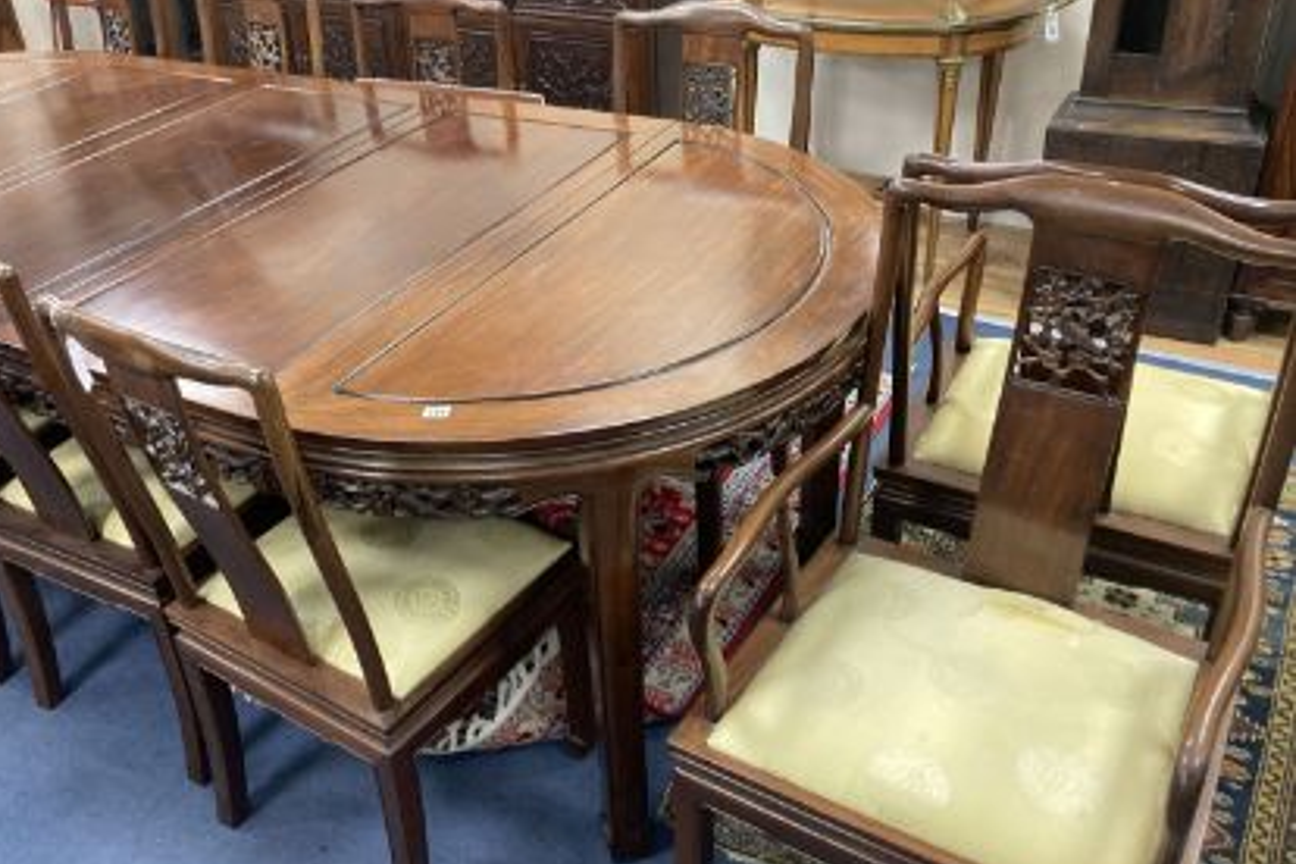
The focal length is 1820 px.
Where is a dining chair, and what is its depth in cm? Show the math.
Position in the image: (324, 593)
Edges: (48, 317), (586, 743)
Apparent size = √((586 − 48)² + (743 − 317)²) = 686 px
Physical size ≈ 88.7 cm
Distance = focal length × physical size ÷ apparent size = 1820 × 88.7 ÷ 686 = 235.3 cm
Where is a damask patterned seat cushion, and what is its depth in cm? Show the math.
Position in the image: (975, 724)
Edges: (768, 662), (1162, 793)
Apparent size = √((1162 − 768)² + (793 − 662)²) = 415 px
Physical size ≈ 48.1 cm
Distance = focal length × physical size ÷ apparent size = 1820 × 48.1 ÷ 415 = 210.9 cm
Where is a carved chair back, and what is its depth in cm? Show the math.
Position in the image: (201, 480)
Edges: (54, 302), (389, 705)
Apparent size = √((389 − 54)² + (705 − 302)²) = 524 px
Physical size ≈ 61.6 cm
Distance = focal length × physical size ÷ apparent size = 1820 × 61.6 ÷ 524 = 214.0 cm
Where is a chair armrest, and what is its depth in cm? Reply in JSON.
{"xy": [1213, 699], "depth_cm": 182.8}
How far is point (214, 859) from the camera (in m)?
2.603
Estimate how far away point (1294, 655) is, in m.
2.770
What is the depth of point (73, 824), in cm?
268.2
